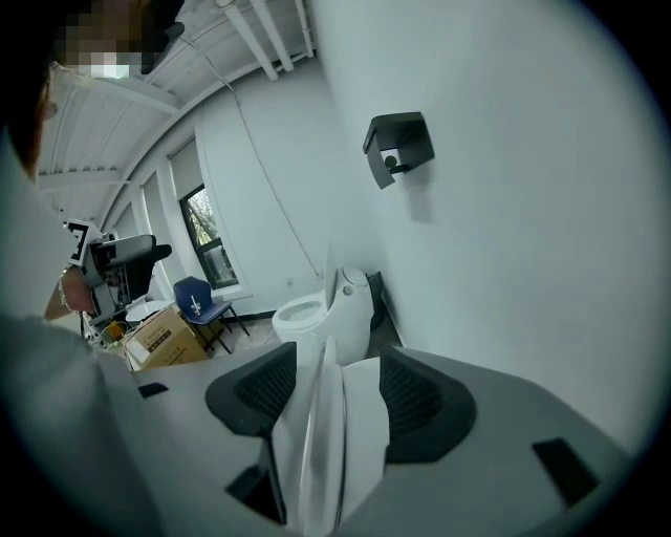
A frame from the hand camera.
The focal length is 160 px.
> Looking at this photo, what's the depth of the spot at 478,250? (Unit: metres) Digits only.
0.21
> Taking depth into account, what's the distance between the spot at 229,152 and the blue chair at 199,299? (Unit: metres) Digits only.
1.55
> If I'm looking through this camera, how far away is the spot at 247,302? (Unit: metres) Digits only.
1.78
